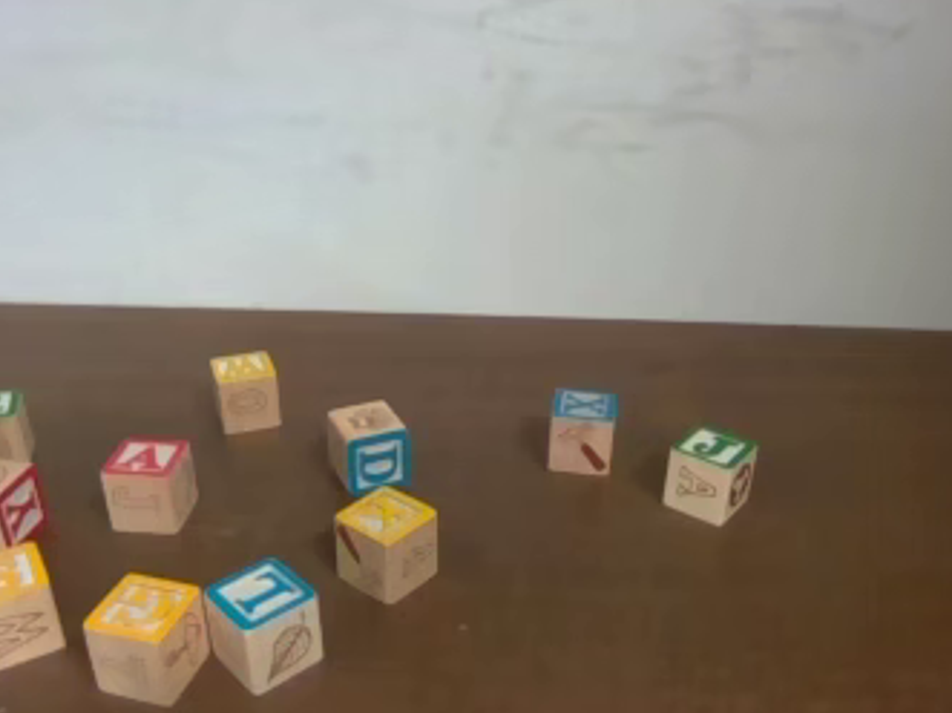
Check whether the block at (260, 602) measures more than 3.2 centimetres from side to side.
Yep.
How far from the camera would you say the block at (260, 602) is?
331 millimetres.
